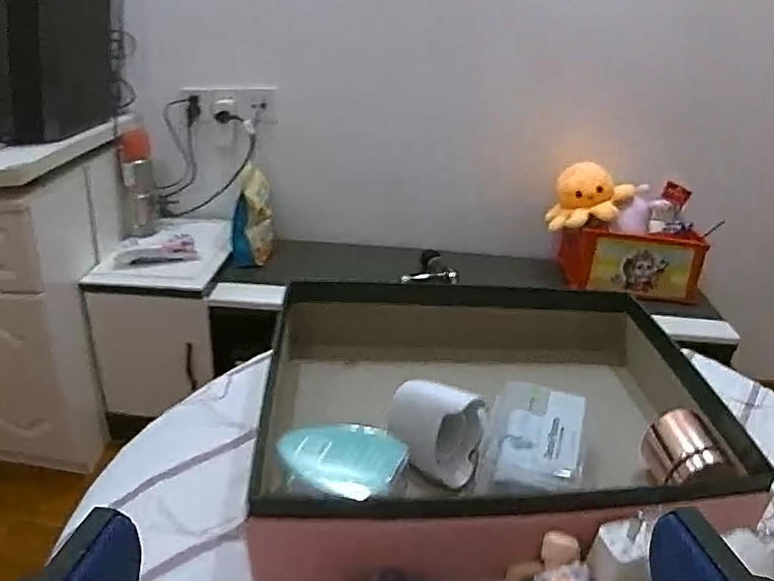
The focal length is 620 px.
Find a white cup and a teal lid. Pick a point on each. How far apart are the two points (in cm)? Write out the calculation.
White cup: pixel (440, 432), depth ≈ 33.9 cm
Teal lid: pixel (340, 463), depth ≈ 31.4 cm
Offset in the image plane ≈ 5.5 cm
Depth offset = 33.9 - 31.4 = 2.5 cm
Distance = √(offset in the image plane² + depth offset²) = √(5.5² + 2.5²) = 6.0 cm
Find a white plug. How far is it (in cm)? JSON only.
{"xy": [626, 553], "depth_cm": 25.9}
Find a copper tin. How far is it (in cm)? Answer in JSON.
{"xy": [691, 448], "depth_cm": 32.9}
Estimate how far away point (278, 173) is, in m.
1.499
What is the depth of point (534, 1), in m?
1.277
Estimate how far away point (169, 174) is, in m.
1.488
